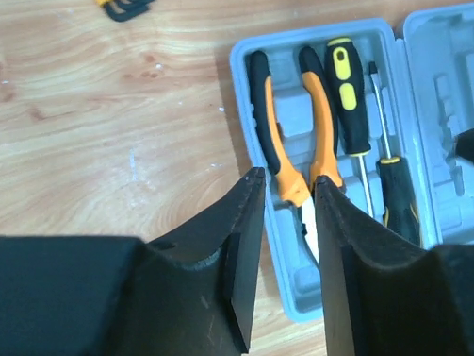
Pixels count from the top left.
### Which one is the hand closer to, the yellow-and-black screwdriver near (x=400, y=216) or the pliers near (x=294, y=190)?
pliers

